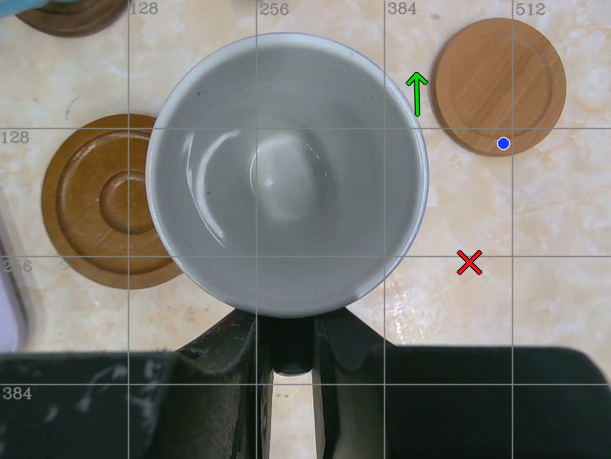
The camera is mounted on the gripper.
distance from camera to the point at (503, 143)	24.4 centimeters.
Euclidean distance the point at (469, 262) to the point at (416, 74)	13.1 centimeters.
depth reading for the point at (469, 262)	25.2 centimeters.
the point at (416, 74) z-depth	24.8 centimeters.
